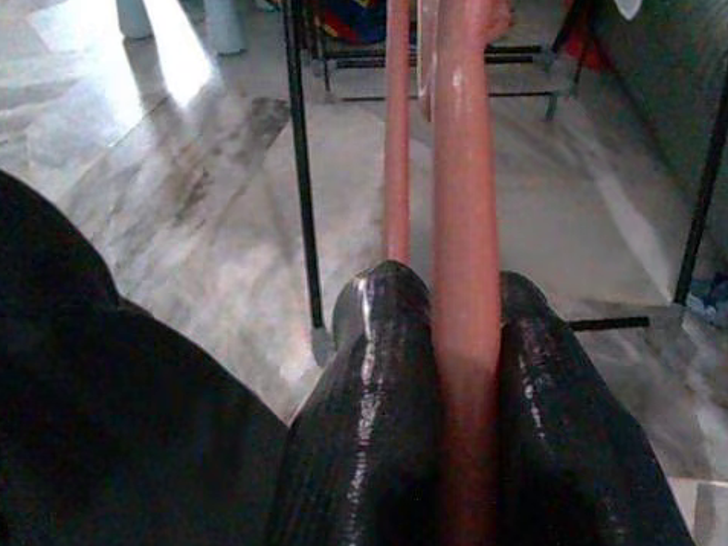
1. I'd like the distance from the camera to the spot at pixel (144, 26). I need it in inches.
about 54.5 inches
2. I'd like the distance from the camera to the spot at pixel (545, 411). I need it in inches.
about 2.4 inches
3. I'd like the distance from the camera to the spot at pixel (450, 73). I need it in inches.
about 3.1 inches
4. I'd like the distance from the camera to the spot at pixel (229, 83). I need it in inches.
about 51.0 inches
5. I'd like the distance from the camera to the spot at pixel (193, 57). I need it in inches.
about 53.6 inches
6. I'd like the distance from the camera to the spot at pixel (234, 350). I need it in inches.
about 34.6 inches
